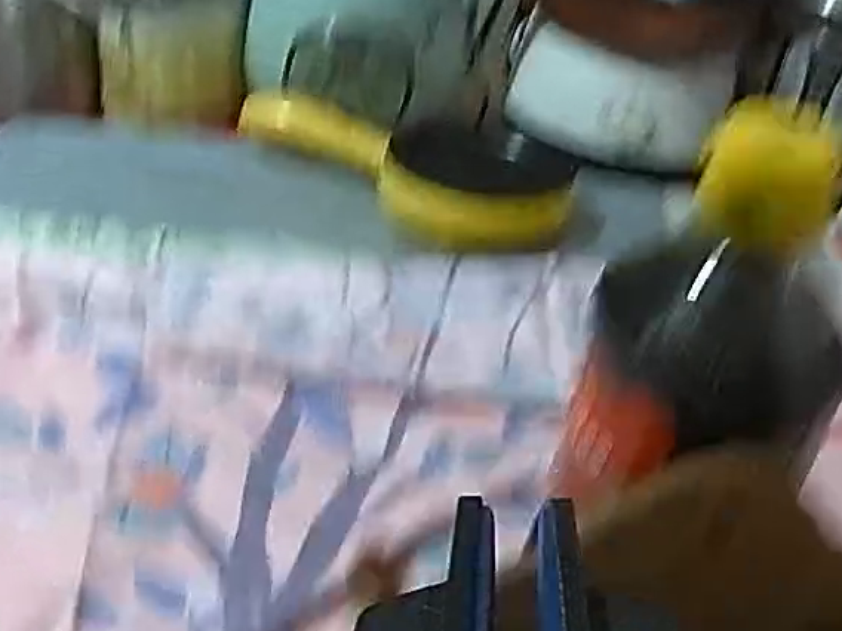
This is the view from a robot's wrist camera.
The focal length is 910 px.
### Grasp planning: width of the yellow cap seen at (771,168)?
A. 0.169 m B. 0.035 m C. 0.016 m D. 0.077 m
B.

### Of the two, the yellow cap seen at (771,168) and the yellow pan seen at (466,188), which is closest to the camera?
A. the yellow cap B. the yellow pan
A.

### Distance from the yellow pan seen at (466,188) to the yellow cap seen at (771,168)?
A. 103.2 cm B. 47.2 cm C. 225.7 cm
B.

